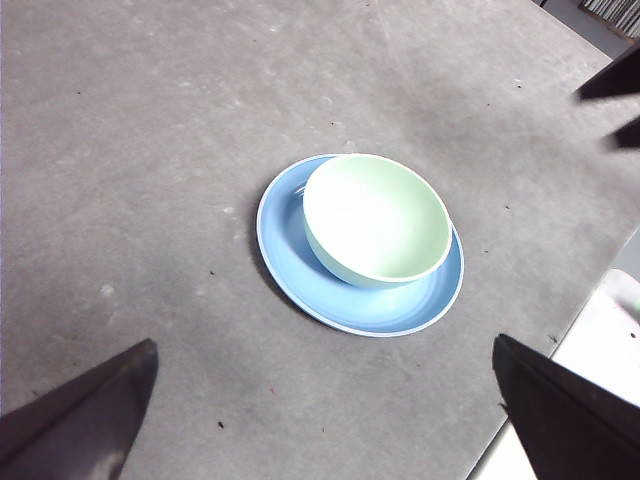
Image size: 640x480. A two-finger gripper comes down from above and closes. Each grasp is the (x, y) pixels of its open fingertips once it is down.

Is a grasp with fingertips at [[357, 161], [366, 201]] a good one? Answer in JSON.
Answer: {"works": true}

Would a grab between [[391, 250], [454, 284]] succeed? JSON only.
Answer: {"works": true}

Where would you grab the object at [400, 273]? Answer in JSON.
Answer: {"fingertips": [[393, 245], [443, 275]]}

